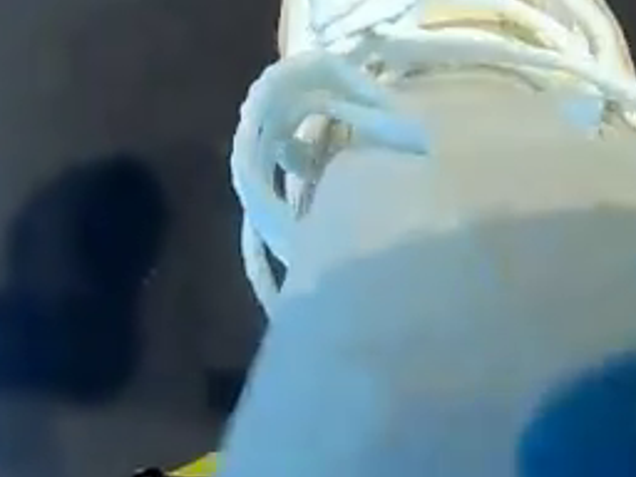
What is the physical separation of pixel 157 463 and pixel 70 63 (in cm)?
18.0

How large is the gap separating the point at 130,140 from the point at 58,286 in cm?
7.2

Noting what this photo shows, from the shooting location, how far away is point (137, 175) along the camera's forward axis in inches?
7.92

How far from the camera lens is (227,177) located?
0.626 feet

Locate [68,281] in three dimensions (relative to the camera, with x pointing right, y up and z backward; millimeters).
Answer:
(-108, -19, -209)

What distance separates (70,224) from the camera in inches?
8.25

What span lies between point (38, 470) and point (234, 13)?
0.23m

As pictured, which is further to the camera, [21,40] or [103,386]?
[21,40]

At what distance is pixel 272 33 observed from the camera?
0.621 ft

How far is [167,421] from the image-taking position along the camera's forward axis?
194mm

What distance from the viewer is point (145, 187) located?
200mm

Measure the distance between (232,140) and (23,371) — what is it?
0.488 feet

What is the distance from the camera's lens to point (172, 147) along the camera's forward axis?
19.8 centimetres

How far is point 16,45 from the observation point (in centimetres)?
22.7

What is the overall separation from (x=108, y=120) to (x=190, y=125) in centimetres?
4.2

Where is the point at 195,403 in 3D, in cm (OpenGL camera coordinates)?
(-4.7, -6.3, -19.1)

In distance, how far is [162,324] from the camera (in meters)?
0.20

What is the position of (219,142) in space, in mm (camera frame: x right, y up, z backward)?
(-37, 36, -192)

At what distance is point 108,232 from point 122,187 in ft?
0.06

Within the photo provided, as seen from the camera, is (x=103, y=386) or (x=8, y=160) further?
(x=8, y=160)
